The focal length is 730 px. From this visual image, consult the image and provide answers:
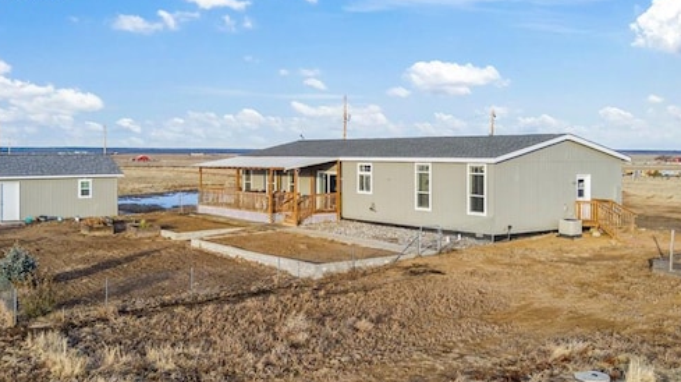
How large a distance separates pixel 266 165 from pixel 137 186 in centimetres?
3200

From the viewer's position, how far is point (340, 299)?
14.9 meters

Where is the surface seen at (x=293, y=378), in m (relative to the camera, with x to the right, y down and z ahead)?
(-0.65, 2.58, 10.02)

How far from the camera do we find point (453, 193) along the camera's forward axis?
23606 mm

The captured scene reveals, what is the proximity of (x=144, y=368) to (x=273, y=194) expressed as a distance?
736 inches

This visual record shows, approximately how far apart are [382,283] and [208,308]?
4.45 m

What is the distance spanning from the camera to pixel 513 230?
22844 millimetres

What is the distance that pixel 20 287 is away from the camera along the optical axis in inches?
609

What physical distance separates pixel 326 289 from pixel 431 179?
362 inches

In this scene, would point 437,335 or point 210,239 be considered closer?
point 437,335

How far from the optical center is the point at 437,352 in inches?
447

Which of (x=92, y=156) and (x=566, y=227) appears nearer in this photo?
(x=566, y=227)

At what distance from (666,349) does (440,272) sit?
717cm

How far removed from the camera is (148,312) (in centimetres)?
1378

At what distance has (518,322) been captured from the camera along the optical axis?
13258mm

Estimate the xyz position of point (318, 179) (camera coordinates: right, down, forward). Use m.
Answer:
(-0.91, -0.48, 29.85)

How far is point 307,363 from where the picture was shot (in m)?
10.7

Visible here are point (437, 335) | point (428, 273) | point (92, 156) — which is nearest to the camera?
point (437, 335)

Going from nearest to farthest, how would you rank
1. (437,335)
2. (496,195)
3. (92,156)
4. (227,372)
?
1. (227,372)
2. (437,335)
3. (496,195)
4. (92,156)

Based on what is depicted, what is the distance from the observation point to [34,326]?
12.7 m

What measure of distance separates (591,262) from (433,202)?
626cm

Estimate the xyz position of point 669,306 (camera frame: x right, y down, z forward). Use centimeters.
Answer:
(642, 224, 1421)

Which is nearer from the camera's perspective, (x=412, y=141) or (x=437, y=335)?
(x=437, y=335)
